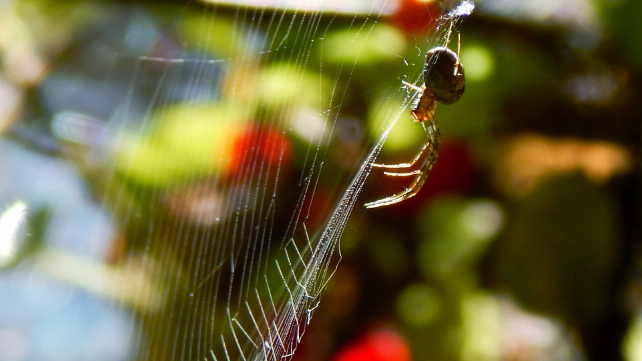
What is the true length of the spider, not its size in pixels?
1.2cm.
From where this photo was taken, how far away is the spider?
9.7cm.
